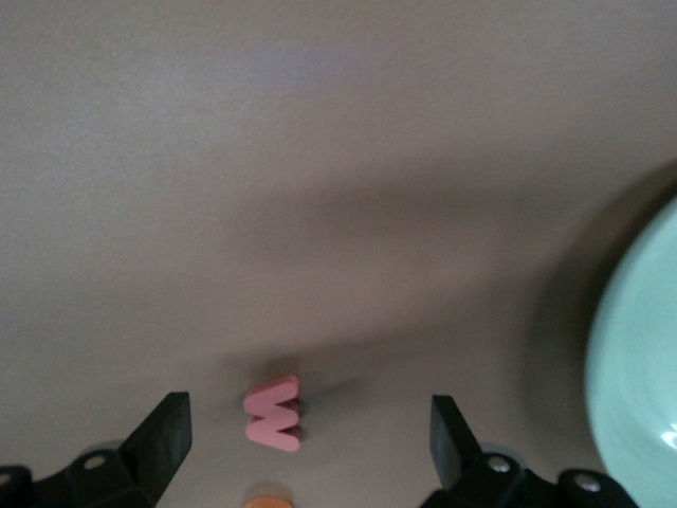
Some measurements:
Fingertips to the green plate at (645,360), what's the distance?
About 152 mm.
